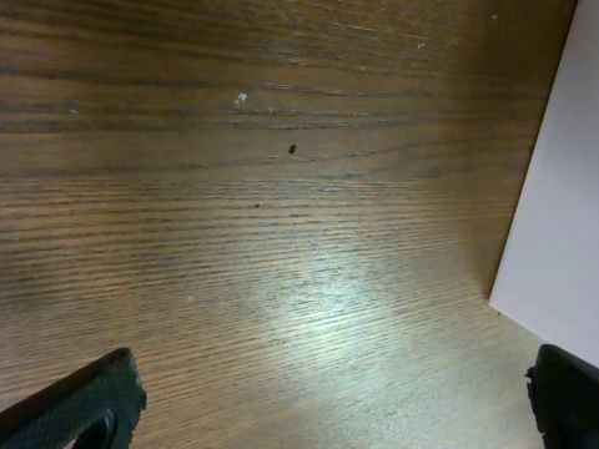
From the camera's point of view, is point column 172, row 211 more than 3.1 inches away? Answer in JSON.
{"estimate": true}

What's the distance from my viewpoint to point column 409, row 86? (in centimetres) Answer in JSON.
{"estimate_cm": 13.4}

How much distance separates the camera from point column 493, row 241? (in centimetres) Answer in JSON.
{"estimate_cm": 18.9}

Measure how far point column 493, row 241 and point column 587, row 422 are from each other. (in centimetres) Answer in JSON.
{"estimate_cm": 13.0}

